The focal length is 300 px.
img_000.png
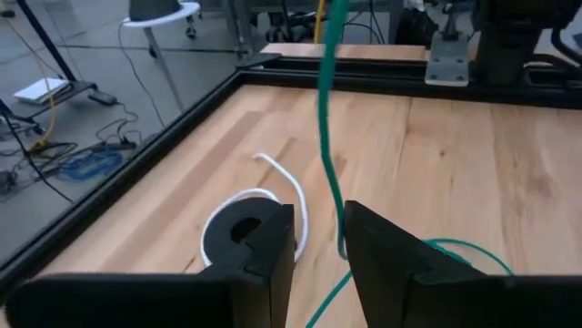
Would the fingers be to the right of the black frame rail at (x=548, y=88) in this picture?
No.
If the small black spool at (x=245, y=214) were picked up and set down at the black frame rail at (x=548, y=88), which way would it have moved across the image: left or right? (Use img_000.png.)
right
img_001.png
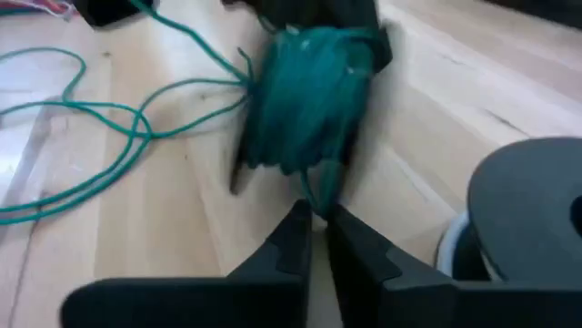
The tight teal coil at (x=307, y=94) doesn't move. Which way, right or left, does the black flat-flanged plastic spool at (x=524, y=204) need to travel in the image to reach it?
left
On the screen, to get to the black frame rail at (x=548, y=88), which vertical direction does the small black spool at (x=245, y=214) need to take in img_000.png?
up
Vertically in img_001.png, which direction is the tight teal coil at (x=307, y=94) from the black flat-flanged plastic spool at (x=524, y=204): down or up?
up
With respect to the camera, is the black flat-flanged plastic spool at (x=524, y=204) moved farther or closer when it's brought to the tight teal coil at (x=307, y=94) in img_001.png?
farther
